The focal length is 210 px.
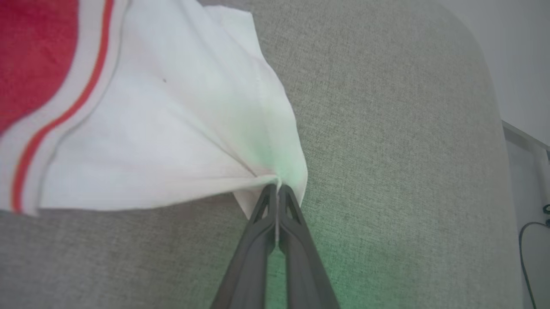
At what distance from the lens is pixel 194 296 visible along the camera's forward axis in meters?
0.10

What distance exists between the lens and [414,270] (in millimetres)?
127

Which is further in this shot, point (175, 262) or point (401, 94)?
point (401, 94)

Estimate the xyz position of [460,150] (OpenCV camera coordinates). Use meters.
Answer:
(0.154, -0.016, 0.172)

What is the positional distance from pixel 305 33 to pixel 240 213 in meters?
0.14

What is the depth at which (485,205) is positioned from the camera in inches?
6.36

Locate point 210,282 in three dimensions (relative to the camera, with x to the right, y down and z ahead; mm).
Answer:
(-31, 54, 101)

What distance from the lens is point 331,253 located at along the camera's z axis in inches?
4.61

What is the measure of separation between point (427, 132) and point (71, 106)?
9.00 inches

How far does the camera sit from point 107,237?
0.10m

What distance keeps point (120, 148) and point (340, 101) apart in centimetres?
13.5

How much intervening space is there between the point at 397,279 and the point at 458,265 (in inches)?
2.06

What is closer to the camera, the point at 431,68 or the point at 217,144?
the point at 217,144

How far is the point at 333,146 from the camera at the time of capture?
13.6cm

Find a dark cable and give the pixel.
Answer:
(520,243)

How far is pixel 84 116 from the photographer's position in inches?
3.98

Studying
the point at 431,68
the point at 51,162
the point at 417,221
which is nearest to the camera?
the point at 51,162

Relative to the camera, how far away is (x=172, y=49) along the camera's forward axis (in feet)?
0.38
